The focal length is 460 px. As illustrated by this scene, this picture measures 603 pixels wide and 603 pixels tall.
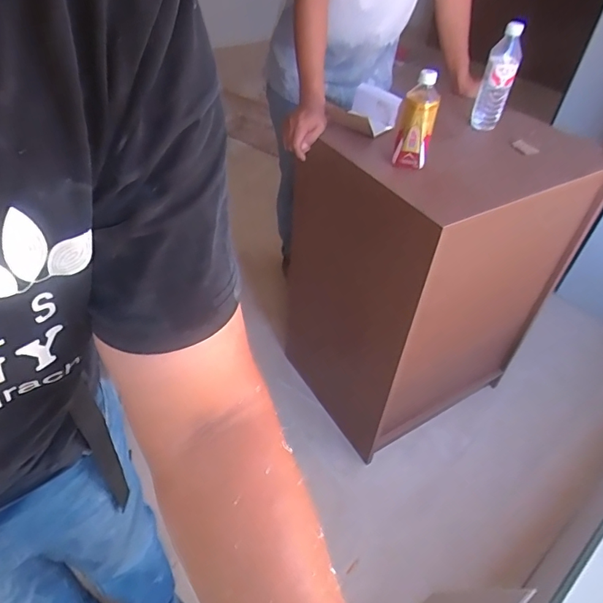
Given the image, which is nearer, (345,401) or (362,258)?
(362,258)

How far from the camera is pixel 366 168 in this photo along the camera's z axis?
1059 mm

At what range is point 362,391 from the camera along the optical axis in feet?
4.54

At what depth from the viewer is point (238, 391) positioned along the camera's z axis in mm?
314

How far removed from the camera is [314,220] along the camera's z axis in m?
1.28

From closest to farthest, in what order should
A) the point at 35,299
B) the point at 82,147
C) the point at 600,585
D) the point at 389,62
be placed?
the point at 82,147, the point at 35,299, the point at 600,585, the point at 389,62

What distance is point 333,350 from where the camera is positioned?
1.46 m

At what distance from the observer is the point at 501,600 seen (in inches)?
59.68

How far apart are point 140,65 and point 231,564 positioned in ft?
0.89

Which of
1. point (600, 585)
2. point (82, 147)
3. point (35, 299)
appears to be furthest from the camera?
point (600, 585)

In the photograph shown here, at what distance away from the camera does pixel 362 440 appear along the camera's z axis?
1.46 m

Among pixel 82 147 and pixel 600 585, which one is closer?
pixel 82 147

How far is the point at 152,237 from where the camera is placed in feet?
0.79

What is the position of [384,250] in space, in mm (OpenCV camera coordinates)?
(192, -118, 1056)

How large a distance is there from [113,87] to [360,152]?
0.95 metres

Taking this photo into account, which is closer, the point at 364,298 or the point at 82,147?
the point at 82,147

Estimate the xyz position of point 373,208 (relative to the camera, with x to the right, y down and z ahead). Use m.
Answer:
(0.164, -0.212, 1.044)

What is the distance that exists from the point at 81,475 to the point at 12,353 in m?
0.35

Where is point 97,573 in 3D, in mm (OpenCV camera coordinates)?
(-322, 430, 723)

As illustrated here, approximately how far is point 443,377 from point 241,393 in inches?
63.81

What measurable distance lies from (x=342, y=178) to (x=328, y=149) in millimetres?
86

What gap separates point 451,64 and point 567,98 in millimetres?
1098

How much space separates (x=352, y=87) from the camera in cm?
141.9
